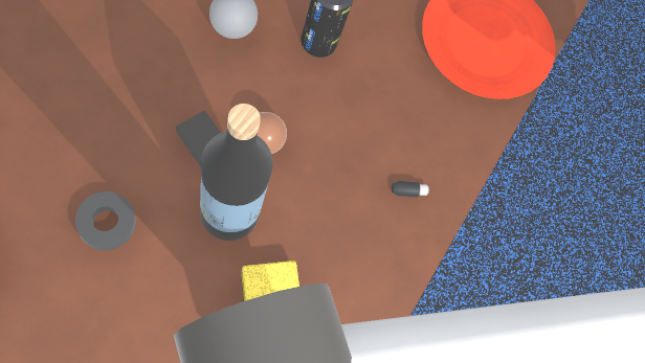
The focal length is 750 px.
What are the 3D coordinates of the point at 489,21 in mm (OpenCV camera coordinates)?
(253, -243, 1130)

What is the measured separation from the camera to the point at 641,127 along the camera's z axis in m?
1.831

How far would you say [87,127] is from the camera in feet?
3.205

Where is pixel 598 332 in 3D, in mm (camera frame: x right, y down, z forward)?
(136, 74, 370)

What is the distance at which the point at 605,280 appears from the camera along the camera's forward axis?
1681mm

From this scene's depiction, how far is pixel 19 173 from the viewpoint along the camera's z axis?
0.943 m

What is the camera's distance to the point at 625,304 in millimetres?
393

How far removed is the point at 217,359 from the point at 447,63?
86.4 centimetres

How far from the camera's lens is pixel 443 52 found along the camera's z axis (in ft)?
3.577

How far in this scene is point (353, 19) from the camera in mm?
1097

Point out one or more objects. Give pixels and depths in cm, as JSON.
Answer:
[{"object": "plate", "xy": [488, 38], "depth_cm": 111.9}, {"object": "can", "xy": [327, 15], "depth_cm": 95.8}, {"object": "bottle", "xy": [235, 176], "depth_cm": 76.2}]

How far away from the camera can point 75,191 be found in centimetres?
94.6
